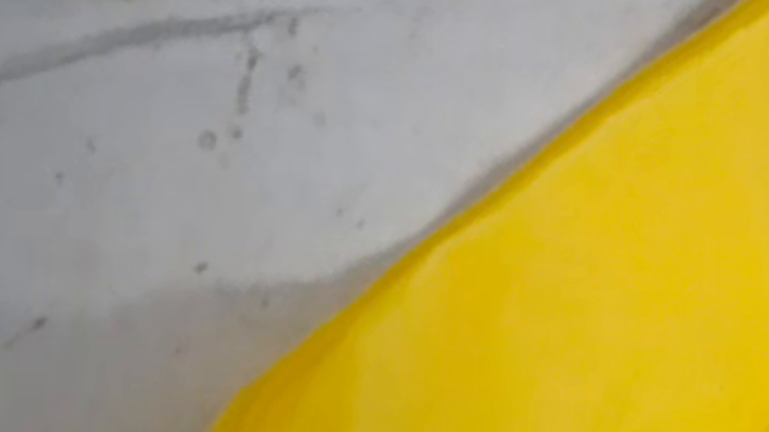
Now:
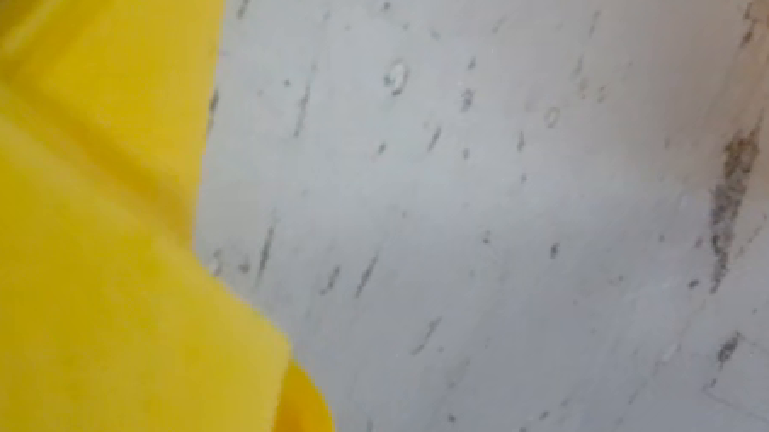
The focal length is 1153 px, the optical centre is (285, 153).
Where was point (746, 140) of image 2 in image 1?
out of view
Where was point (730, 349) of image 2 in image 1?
out of view
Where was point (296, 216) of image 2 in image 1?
out of view
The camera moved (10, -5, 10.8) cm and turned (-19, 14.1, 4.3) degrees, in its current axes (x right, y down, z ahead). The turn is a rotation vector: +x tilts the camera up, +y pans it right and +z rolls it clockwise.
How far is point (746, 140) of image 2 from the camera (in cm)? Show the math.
Match in image 1: out of view, so can't triangulate
Depth by eye ≈ 19.9 cm
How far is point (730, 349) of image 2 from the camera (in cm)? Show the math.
Match in image 1: out of view, so can't triangulate
Depth by eye ≈ 21.7 cm
